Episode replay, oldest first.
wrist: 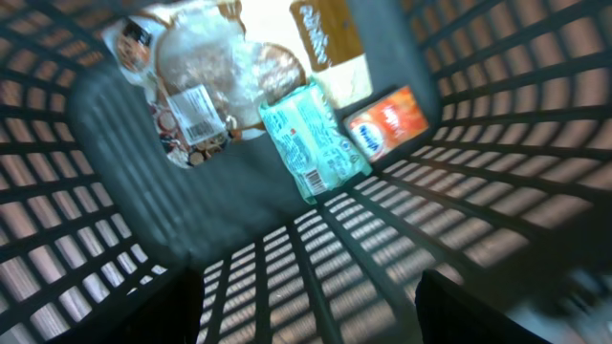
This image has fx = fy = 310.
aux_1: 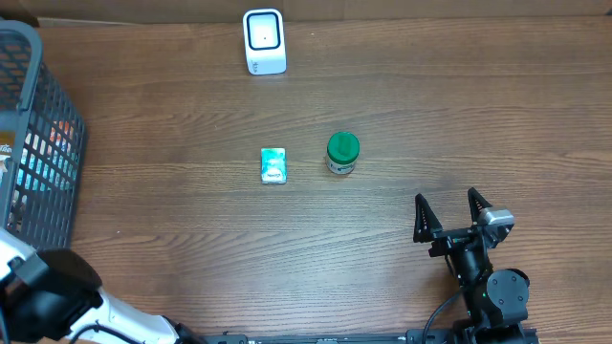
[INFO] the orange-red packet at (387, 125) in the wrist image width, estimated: 0.053 meters
